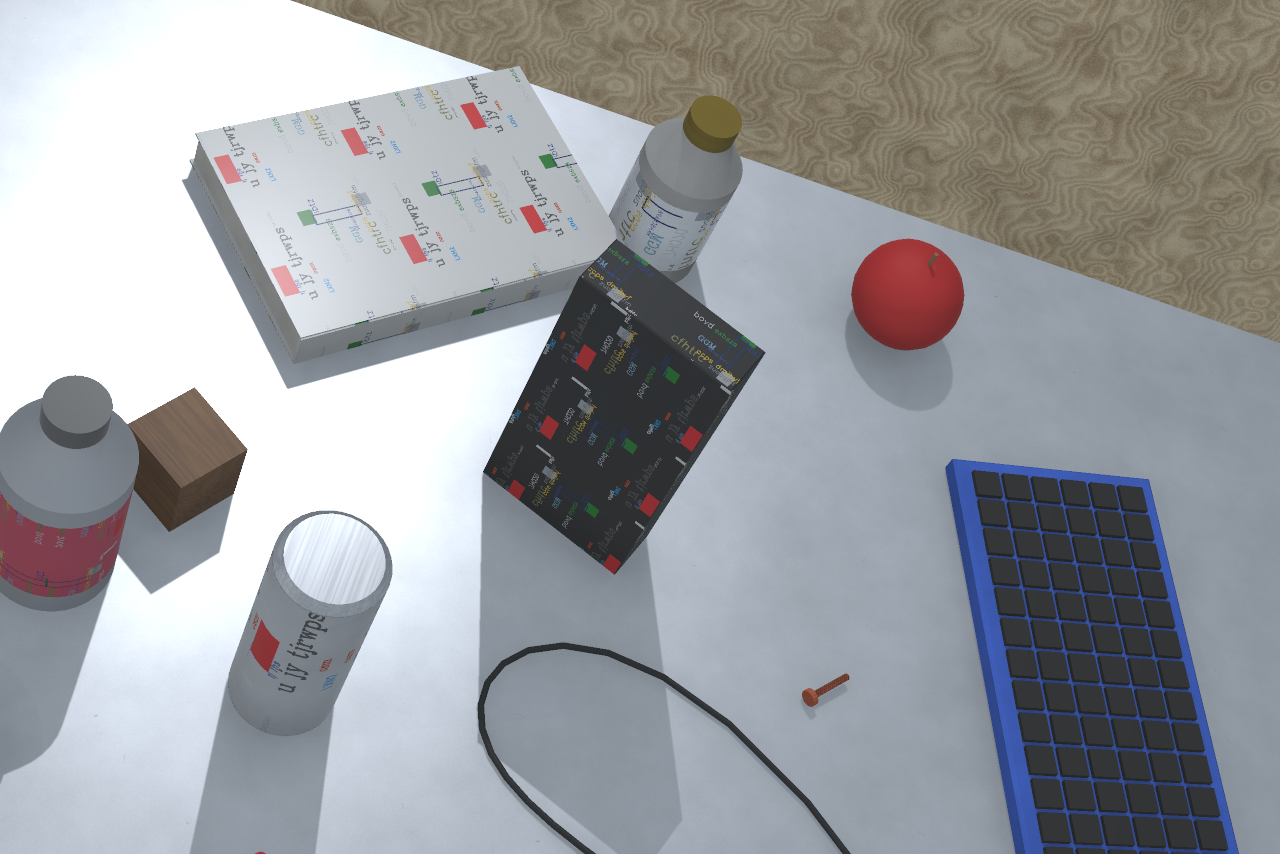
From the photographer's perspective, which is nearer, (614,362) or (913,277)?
(614,362)

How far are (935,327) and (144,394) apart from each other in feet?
1.486

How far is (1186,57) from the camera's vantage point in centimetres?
157.9

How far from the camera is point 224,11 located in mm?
1251

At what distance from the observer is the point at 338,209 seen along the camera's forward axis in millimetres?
1169

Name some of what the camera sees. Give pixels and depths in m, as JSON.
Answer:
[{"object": "box", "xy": [619, 405], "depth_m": 1.035}, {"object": "bottle", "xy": [680, 186], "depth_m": 1.172}]

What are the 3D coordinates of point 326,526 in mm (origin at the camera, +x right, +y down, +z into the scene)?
(-138, 44, 933)

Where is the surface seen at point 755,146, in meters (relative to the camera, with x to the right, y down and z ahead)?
(0.094, -0.228, 1.725)

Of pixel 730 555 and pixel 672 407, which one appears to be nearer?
pixel 672 407

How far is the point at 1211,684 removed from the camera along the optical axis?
121.5cm

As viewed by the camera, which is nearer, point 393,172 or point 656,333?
point 656,333

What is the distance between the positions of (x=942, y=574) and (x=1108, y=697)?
113 millimetres

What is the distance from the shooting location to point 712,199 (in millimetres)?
1179

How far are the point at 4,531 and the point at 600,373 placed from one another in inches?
11.30

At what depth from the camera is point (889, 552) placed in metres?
1.193

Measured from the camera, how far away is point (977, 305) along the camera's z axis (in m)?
1.316

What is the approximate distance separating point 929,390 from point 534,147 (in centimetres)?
27.5

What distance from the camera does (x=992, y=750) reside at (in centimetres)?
114.4
